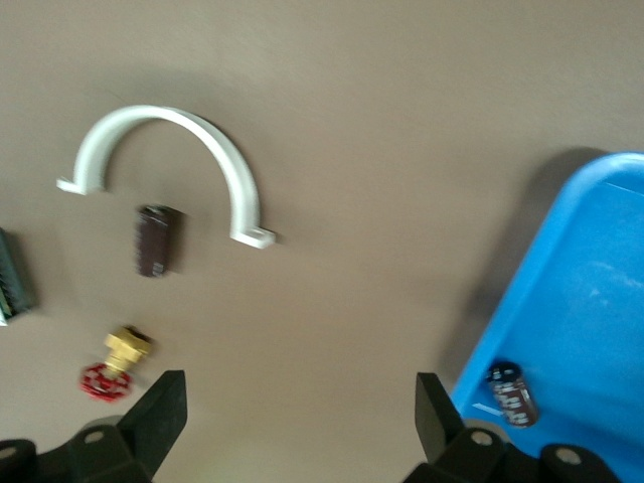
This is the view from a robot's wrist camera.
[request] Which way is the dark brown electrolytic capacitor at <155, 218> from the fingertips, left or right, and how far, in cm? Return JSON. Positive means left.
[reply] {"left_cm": 13.8}
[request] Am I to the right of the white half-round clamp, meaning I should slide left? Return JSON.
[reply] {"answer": true}
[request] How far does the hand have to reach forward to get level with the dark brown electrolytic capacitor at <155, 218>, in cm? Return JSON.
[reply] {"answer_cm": 18.2}
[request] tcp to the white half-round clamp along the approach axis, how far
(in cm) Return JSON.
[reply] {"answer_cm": 17.7}
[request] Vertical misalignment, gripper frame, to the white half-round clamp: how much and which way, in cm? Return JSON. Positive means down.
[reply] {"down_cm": -14.3}
